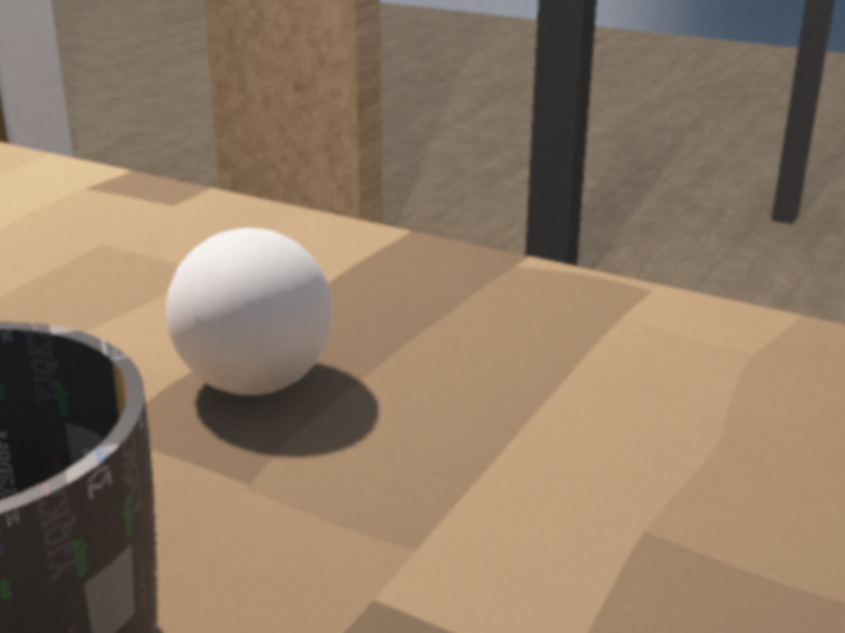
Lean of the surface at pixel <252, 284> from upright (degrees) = 44
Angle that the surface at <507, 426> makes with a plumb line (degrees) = 90
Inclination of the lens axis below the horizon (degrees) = 27
